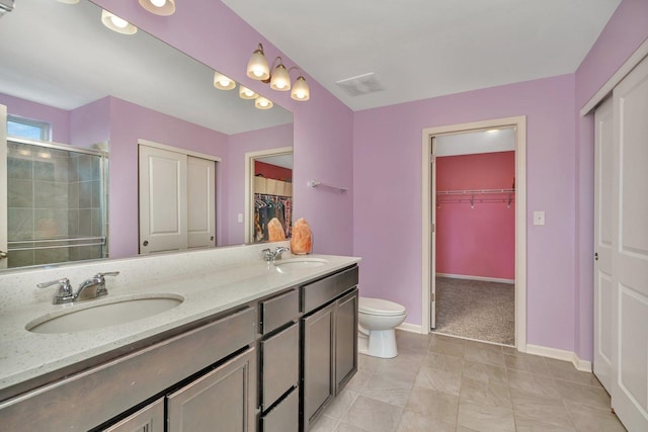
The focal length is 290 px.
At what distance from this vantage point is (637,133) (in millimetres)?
1454

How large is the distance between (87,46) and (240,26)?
0.91 meters

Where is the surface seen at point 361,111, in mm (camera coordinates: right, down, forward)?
(427, -1173, 3271)

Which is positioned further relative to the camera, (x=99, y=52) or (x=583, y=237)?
(x=583, y=237)

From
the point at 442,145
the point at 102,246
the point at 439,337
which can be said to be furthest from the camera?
the point at 442,145

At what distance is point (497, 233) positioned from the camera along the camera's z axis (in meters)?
5.02

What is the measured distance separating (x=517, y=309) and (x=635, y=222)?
4.53ft

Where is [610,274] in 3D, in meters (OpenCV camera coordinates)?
(1.82, 0.37, 1.85)

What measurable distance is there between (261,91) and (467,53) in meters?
1.54

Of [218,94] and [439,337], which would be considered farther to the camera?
[439,337]

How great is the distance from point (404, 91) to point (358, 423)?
2.68m

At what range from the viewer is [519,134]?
256cm

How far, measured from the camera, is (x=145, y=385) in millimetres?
758

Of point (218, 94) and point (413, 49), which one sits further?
point (413, 49)

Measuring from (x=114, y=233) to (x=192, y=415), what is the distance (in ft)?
2.55

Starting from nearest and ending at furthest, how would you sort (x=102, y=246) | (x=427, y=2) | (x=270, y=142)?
(x=102, y=246), (x=427, y=2), (x=270, y=142)

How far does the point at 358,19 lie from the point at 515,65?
54.9 inches

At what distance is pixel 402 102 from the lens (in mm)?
3039

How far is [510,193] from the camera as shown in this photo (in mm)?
4906

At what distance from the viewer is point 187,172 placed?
1.51 metres

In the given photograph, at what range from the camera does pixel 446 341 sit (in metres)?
2.73

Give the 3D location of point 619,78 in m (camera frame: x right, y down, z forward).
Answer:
(1.63, -0.76, 1.61)

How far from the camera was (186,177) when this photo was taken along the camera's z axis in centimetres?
150
